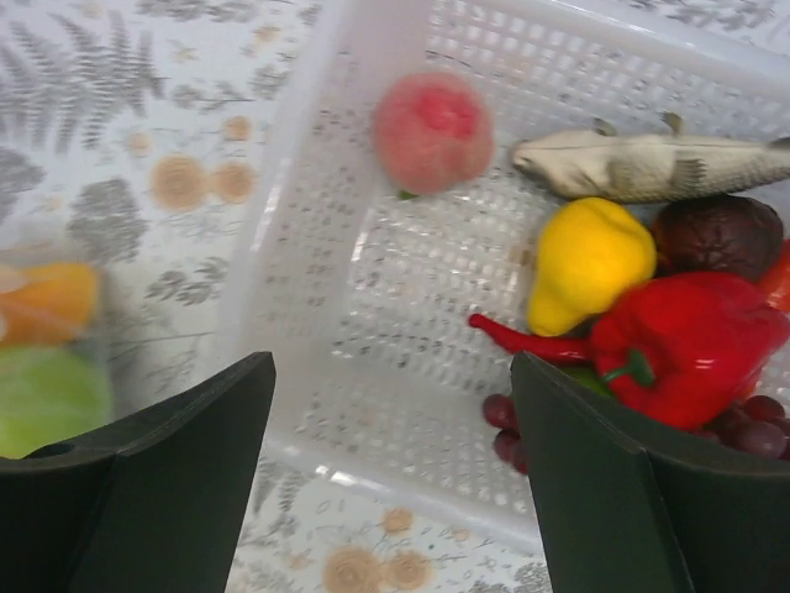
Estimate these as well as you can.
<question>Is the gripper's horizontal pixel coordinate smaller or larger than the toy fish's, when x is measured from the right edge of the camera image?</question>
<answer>larger</answer>
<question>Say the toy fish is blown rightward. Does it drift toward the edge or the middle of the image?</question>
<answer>the edge</answer>
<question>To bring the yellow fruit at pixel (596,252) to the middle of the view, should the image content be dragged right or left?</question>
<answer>left</answer>
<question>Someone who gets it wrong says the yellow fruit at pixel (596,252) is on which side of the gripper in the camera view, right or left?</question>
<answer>left</answer>
